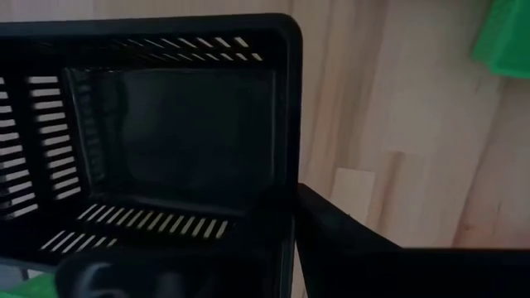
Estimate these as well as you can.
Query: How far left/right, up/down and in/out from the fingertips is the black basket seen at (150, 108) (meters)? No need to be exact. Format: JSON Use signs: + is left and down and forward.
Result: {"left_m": 0.10, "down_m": -0.02, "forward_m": 0.10}
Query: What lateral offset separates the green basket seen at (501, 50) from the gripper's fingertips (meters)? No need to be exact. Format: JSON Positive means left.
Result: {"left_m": -0.15}
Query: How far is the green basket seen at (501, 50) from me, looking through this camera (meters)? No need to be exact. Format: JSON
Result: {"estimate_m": 0.18}
